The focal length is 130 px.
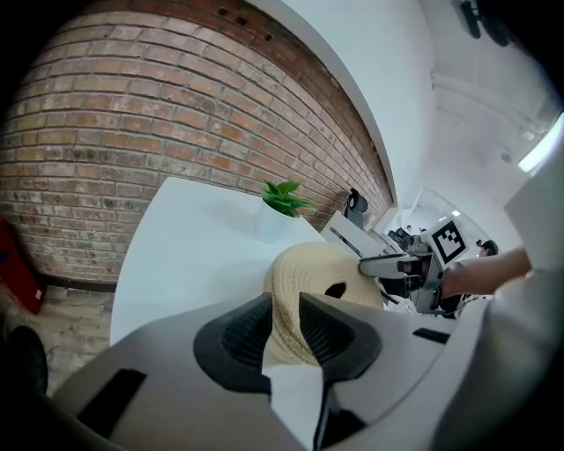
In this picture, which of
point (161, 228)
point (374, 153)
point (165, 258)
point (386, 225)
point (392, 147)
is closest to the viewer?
point (165, 258)

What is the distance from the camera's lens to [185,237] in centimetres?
23.2

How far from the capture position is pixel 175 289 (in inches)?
5.84

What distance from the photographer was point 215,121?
369mm

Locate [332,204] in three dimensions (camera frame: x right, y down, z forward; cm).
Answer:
(40.4, -18.3, 106.5)

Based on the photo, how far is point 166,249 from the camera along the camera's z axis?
0.19m

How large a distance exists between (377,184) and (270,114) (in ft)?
4.72

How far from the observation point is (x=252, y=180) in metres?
0.59

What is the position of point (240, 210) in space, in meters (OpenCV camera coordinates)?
(-0.148, -0.056, 0.434)

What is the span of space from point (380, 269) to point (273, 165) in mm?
585

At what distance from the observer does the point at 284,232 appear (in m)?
0.33

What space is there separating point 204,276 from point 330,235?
2.610 feet

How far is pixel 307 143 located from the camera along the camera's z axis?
0.61 metres

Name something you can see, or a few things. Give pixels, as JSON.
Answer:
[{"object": "red-brick wall", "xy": [133, 115]}]

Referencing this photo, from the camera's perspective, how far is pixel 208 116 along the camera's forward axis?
0.35m

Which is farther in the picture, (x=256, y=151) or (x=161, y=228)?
(x=256, y=151)

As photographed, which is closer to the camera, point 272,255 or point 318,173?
point 272,255

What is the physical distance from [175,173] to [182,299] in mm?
473
